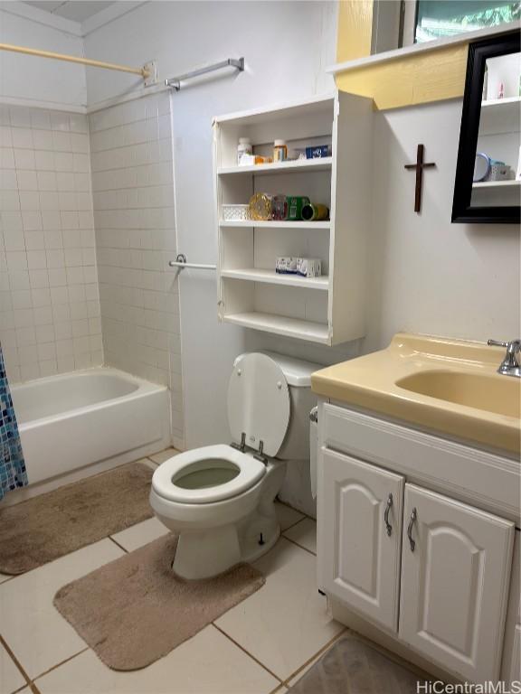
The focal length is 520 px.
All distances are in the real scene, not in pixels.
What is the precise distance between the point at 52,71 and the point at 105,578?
2.72m

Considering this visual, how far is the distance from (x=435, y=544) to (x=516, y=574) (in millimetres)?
199

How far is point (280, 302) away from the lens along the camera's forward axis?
2248 millimetres

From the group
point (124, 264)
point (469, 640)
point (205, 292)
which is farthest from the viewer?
point (124, 264)

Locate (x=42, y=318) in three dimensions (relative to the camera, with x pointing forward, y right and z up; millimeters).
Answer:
(3137, -1329, 173)

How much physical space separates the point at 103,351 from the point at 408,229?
2314mm

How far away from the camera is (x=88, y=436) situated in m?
2.64

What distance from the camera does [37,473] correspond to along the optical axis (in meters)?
2.47

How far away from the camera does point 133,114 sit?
9.12ft

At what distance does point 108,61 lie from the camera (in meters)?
2.88

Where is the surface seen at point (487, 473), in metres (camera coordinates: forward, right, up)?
(1.21, 0.53, -0.30)

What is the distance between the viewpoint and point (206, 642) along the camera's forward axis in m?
1.67

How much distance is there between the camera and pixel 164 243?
2775 mm

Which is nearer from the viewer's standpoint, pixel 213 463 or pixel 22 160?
pixel 213 463

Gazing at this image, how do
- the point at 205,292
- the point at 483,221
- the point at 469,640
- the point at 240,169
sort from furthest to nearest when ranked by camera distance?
the point at 205,292, the point at 240,169, the point at 483,221, the point at 469,640

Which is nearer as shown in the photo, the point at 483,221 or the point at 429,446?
the point at 429,446

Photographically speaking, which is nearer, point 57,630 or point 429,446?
point 429,446

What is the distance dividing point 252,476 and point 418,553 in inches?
28.0

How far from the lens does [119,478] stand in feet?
8.80

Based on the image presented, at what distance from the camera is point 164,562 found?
204 cm

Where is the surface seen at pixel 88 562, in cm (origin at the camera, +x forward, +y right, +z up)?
(205, -69, -86)

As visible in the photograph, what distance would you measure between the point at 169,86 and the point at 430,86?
1360mm

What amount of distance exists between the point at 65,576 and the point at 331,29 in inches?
88.8
